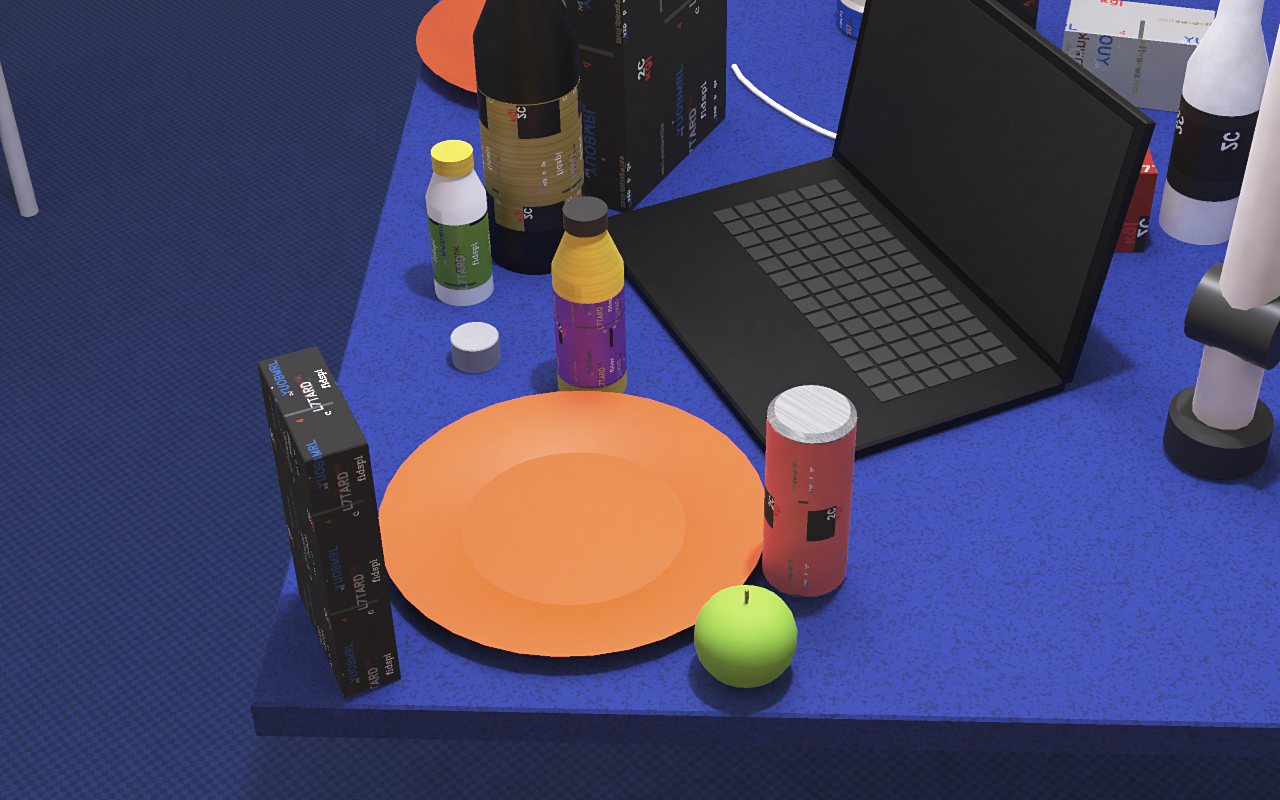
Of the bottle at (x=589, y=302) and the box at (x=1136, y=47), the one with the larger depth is the box.
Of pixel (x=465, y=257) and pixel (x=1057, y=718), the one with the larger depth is pixel (x=465, y=257).
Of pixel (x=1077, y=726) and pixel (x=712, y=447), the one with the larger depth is pixel (x=712, y=447).
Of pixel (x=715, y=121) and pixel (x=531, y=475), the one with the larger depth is pixel (x=715, y=121).
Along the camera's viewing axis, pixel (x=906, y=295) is 1.4 metres out.
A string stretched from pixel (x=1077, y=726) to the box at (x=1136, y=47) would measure 0.7 metres.
